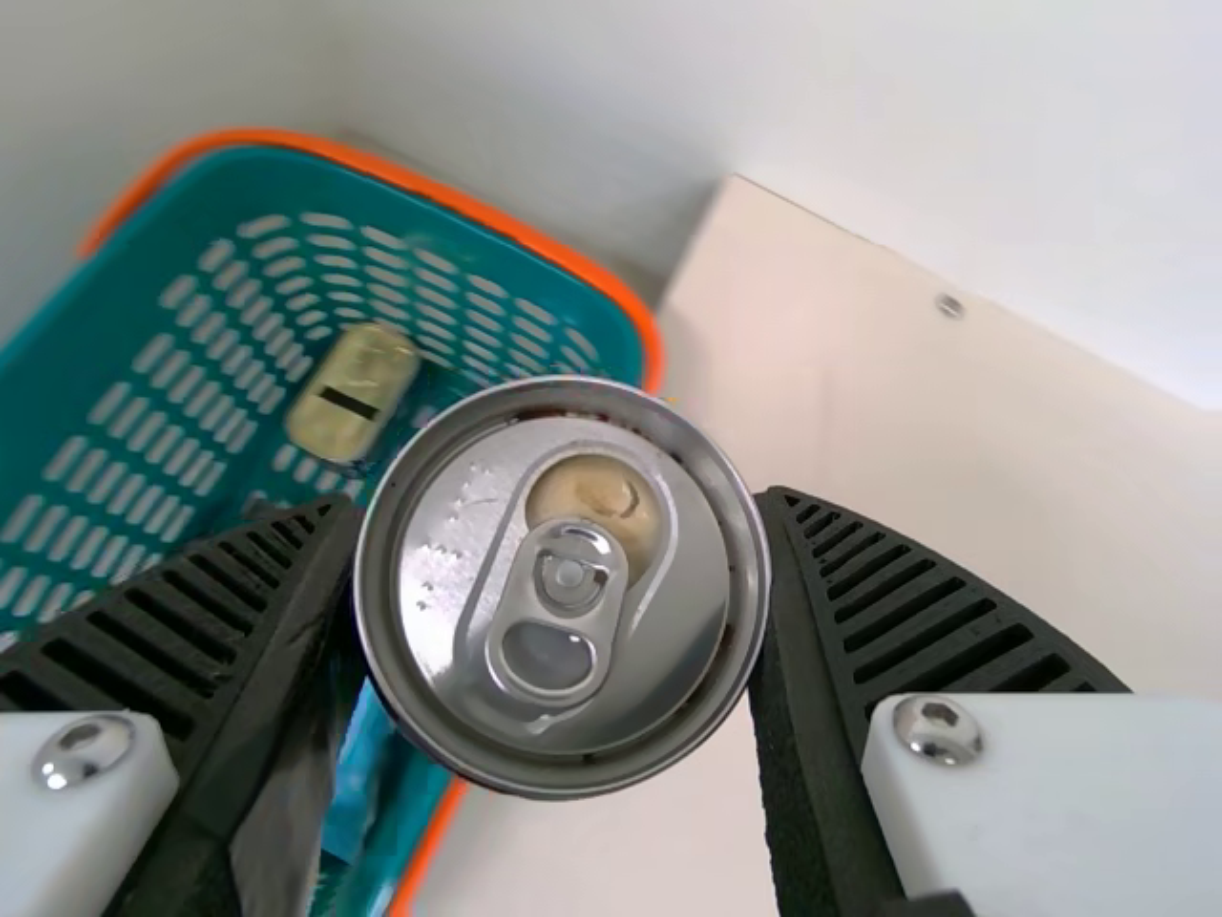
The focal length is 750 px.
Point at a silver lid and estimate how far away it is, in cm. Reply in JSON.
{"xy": [558, 654], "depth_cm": 9.8}
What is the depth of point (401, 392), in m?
0.514
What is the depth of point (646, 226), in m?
0.563
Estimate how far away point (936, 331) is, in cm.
47.9
